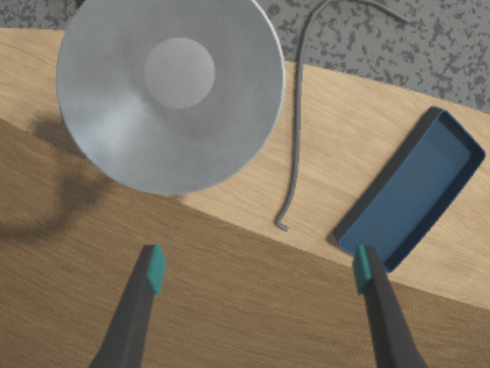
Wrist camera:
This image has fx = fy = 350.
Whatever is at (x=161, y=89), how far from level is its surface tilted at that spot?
1 deg

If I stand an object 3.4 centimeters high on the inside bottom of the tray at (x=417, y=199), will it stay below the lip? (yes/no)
no

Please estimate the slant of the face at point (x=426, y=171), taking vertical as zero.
90 deg

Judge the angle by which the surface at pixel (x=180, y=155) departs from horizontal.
55 deg

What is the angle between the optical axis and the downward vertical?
24 deg

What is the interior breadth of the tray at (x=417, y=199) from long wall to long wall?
8.2 centimeters

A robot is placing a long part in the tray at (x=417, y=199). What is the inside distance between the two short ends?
16.7 centimeters

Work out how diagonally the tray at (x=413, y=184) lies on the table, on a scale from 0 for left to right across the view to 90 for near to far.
56 deg

